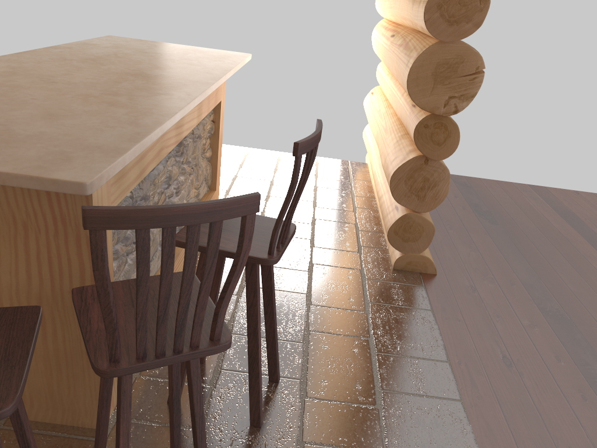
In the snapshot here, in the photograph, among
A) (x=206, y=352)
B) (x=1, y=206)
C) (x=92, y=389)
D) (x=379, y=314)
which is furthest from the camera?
(x=379, y=314)

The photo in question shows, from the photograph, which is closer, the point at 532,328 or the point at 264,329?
the point at 264,329

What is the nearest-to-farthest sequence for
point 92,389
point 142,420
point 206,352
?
point 206,352, point 92,389, point 142,420

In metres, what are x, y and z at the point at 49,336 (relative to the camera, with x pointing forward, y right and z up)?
(2.00, -0.96, -0.43)

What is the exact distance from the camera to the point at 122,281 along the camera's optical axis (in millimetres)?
1683

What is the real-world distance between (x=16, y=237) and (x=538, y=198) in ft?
17.7

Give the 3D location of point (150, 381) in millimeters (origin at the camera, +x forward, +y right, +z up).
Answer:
(2481, -709, -754)

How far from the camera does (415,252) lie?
3.77 m

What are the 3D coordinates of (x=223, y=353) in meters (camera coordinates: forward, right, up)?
(2.73, -0.39, -0.68)

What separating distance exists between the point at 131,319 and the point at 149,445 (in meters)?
0.91

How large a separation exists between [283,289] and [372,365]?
84cm

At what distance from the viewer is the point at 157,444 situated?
215 cm

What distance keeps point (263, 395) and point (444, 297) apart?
1.60 metres

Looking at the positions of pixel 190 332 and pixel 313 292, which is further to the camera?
pixel 313 292

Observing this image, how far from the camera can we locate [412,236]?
3.71 metres

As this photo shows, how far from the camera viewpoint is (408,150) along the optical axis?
11.9 ft

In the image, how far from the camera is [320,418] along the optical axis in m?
2.39

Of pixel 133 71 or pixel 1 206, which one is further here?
pixel 133 71

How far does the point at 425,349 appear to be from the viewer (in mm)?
2974

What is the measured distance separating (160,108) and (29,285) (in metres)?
0.87

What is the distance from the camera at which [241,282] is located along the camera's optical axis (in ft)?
11.2

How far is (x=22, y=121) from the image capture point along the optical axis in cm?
179

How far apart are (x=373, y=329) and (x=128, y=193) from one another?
66.3 inches
